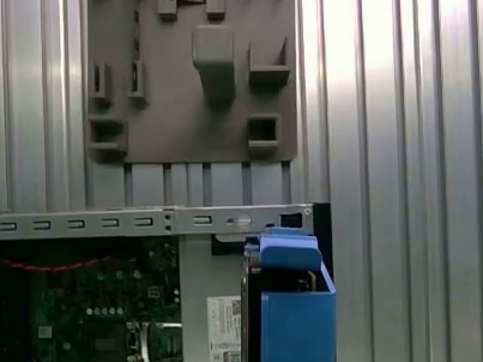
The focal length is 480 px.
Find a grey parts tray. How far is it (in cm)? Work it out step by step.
Position in the image: (152, 113)
Edges: (87, 52), (293, 48)
Apparent size = √((293 − 87)² + (52 − 48)²) = 206 px
Real size ≈ 20.3 cm
Depth = focal length × real size / apparent size = 480 × 20.3 / 206 = 47.3 cm
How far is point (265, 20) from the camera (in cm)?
47.1
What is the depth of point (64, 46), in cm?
47.3
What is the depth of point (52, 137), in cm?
47.3
